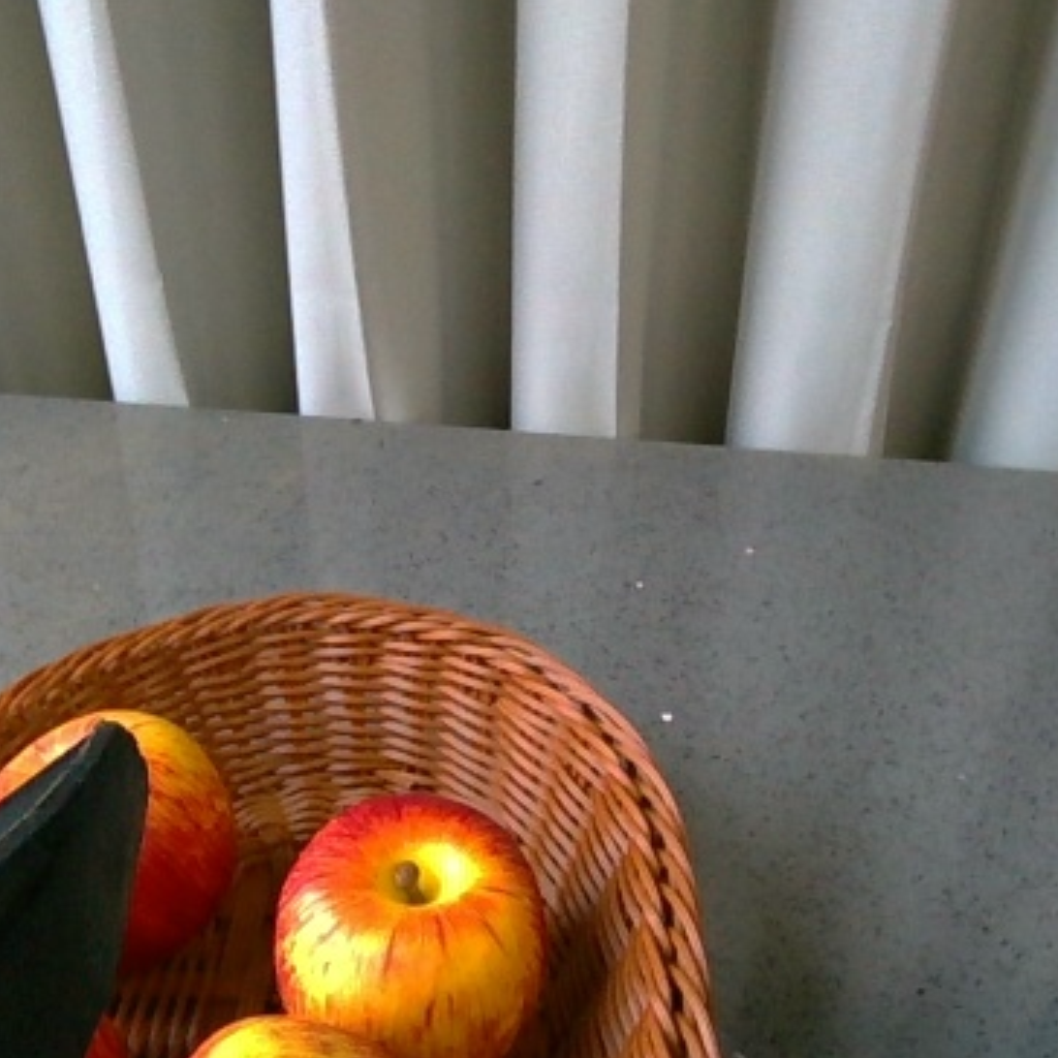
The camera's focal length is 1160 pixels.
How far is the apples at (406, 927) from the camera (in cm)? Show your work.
Real size ~ 7.0 cm
Edge pixels: (297, 861), (535, 1007)
Apparent size = sqrt((535 - 297)**2 + (1007 - 861)**2) = 279 px
Distance from the camera = focal length * real size / apparent size = 1160 * 7.0 / 279 = 29.1 cm
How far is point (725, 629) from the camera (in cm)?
52.8
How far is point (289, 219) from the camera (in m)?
0.625
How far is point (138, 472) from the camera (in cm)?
64.7
